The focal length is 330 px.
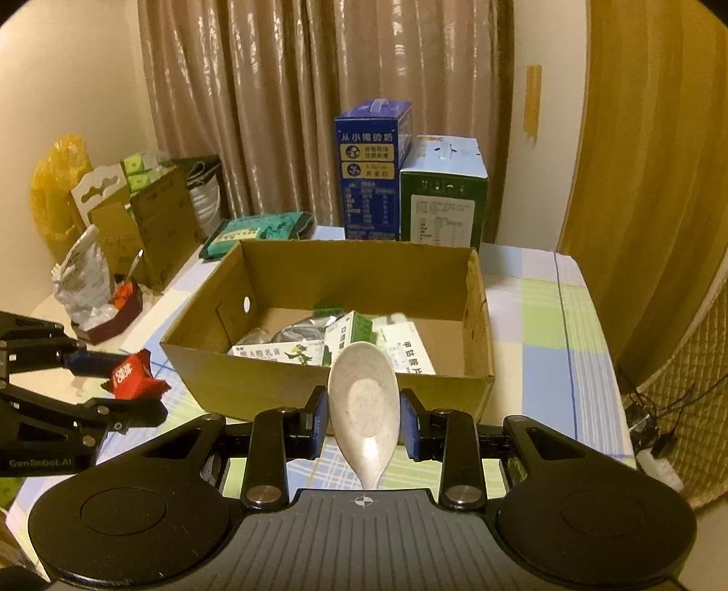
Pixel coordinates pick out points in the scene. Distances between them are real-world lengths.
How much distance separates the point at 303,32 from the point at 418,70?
0.497m

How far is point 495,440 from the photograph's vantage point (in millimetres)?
85

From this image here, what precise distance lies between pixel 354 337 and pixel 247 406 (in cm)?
15.5

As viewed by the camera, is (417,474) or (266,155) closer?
(417,474)

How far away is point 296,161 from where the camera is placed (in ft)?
4.765

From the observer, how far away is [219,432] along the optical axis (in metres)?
0.078

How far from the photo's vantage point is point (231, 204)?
161.6 cm

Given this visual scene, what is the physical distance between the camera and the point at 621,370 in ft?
2.626

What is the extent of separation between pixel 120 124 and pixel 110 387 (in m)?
2.020

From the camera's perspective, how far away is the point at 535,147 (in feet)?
2.602

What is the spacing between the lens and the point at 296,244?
0.465 meters

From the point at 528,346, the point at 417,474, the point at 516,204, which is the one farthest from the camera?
the point at 516,204

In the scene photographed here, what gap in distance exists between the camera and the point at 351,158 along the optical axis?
464 mm

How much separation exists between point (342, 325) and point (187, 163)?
148.1 centimetres

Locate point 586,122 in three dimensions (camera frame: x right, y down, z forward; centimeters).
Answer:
(41.1, -35.4, 45.1)

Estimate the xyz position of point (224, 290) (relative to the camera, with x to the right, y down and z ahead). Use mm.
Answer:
(-190, -32, 439)

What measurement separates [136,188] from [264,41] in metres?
0.858

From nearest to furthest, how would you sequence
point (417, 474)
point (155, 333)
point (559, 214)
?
point (417, 474)
point (155, 333)
point (559, 214)

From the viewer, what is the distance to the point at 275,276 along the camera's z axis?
507mm

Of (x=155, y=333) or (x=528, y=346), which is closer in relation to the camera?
(x=528, y=346)

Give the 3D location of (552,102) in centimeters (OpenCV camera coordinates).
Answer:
(45.9, -51.2, 61.1)

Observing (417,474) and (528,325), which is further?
(528,325)

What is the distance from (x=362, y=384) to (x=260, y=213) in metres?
1.701
